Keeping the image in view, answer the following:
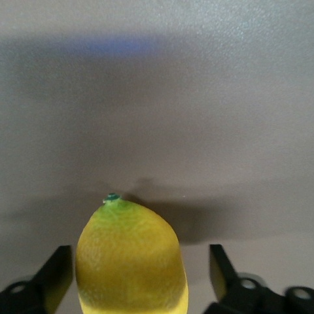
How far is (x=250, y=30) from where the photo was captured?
0.406 feet

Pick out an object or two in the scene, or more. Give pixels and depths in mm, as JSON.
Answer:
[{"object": "lemon", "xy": [129, 262], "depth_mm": 122}]

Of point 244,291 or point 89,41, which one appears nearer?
point 244,291

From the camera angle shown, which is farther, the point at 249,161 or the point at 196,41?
the point at 249,161

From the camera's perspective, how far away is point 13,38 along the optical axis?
0.413ft

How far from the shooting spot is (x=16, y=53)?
12.9 cm

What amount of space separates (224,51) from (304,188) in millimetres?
99

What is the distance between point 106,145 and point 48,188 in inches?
1.93

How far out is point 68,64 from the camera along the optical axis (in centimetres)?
13.1

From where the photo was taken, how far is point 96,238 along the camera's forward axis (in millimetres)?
130

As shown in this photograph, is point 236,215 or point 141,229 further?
point 236,215

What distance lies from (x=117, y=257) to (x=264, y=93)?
11.5 centimetres

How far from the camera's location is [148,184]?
15.9 cm

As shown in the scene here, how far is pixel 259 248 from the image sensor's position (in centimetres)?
17.9

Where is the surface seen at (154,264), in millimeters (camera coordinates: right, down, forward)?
(-1, 54, 125)

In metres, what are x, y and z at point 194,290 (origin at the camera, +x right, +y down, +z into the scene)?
(0.029, 0.104, 0.196)

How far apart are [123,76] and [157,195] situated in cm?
7.5

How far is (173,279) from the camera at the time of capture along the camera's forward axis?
0.130m
